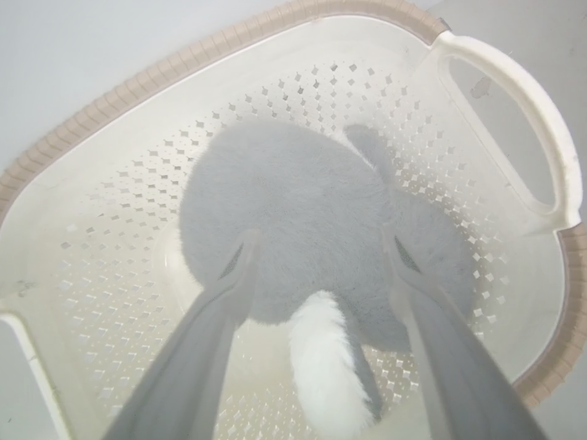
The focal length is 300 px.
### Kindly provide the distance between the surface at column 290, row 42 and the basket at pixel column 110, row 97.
0.108 meters

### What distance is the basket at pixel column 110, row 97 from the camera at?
0.170 meters

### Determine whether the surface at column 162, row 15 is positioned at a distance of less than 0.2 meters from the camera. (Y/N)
Y

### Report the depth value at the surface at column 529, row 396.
0.126 meters

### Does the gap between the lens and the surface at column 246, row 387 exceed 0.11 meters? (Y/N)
Y

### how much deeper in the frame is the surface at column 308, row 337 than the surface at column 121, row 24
0.039 meters

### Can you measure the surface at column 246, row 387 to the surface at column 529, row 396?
0.205 meters

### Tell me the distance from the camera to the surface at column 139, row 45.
0.158 meters

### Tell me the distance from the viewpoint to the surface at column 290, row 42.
0.181 meters

